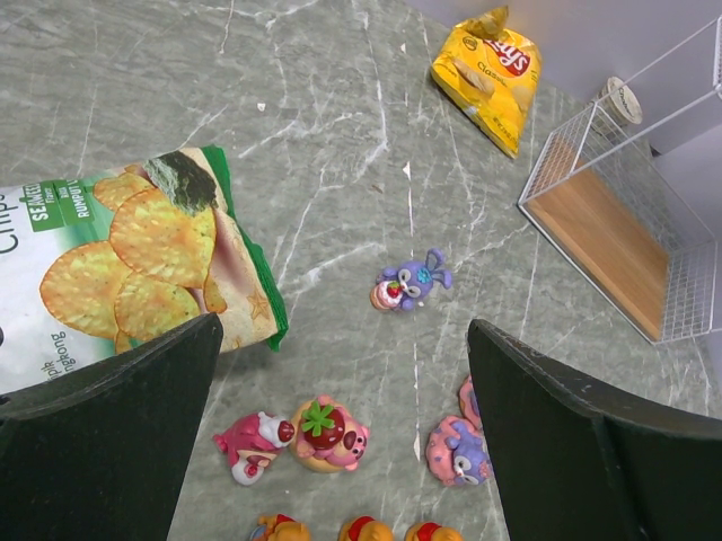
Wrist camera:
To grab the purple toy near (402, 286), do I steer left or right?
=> right
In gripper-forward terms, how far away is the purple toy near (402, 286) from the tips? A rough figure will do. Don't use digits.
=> seven inches
